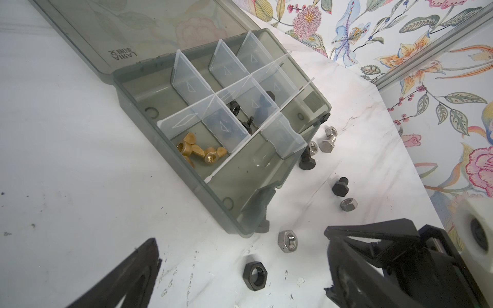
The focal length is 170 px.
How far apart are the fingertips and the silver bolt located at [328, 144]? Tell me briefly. 0.307 m in a straight line.
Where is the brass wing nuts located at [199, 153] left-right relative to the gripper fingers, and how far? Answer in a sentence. It's 0.051 m left.
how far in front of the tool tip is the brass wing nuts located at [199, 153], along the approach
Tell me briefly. 0.123 m from the fingertips.
